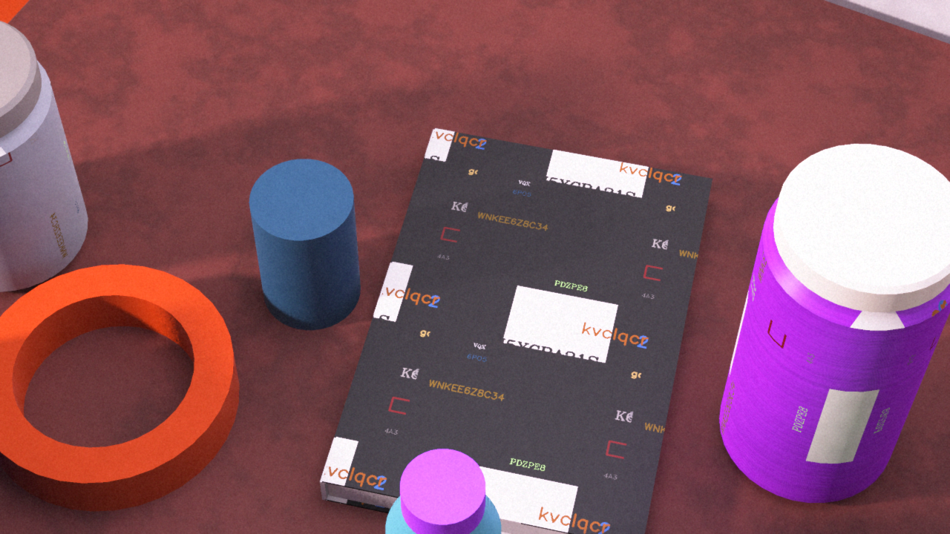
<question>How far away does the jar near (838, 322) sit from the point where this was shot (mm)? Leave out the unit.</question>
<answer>608</answer>
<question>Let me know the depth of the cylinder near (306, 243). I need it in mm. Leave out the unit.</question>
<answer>713</answer>
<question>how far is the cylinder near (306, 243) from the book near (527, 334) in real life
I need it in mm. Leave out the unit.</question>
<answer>105</answer>
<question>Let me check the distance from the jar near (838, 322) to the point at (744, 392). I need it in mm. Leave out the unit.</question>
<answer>85</answer>
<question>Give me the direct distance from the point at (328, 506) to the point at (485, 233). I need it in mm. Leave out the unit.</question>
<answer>147</answer>
